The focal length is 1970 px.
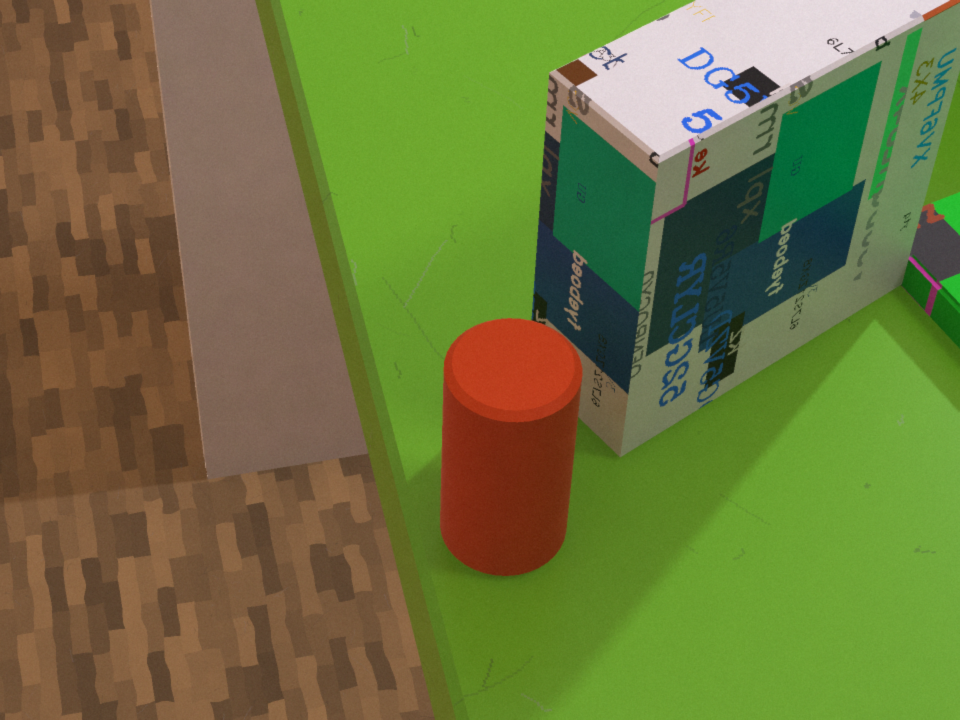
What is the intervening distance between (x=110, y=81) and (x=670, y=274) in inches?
48.30

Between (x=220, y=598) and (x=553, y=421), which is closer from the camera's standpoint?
(x=553, y=421)

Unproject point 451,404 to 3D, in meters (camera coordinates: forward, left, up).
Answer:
(0.343, 0.005, -0.008)

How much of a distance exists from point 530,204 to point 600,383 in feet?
0.228

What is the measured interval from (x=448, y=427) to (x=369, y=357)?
64 mm

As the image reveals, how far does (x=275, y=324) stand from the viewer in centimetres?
117.6

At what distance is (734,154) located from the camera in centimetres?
34.6

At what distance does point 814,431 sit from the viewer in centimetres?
39.8

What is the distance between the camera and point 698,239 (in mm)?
357

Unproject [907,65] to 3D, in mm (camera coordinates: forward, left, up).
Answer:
(366, -79, 55)

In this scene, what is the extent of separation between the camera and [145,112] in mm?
1503

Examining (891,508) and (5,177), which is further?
(5,177)

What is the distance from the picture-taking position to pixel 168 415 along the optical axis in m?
1.303

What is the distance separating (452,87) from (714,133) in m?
0.138

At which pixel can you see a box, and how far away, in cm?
(732, 191), 35.4 cm

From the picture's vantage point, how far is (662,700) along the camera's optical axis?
1.164 ft

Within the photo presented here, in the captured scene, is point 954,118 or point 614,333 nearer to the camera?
point 614,333

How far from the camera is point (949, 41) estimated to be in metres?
0.371
